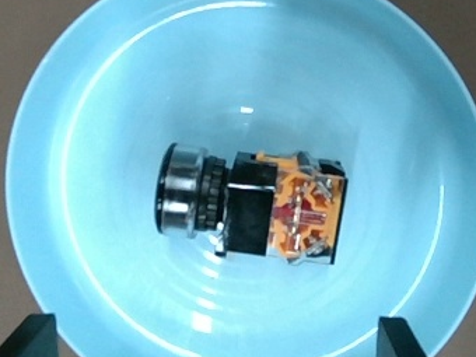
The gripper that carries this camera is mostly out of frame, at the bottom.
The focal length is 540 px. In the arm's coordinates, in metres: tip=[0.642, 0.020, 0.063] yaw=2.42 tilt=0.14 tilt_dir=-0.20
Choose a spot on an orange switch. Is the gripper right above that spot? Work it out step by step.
Orange switch: pixel (254, 205)
Going straight down, the gripper lands at: (244, 269)
Error right in the picture: about 0.009 m
Error up in the picture: about 0.036 m
Picture right, in the arm's axes = (cos(yaw), sin(yaw)) = (cos(2.42), sin(2.42)) = (-0.751, 0.661)
Picture up, in the arm's axes = (-sin(yaw), cos(yaw)) = (-0.661, -0.751)
Move = error right * picture right + error up * picture up = 0.009 * (-0.751, 0.661) + 0.036 * (-0.661, -0.751) = (-0.031, -0.021) m
Goal = tip + move = (0.642, 0.020) + (-0.031, -0.021) = (0.611, -0.001) m
Distance to move = sqrt((-0.031)^2 + (-0.021)^2) = 0.037 m
Lined up (within 0.02 m)? 0.037 >= 0.02, so no
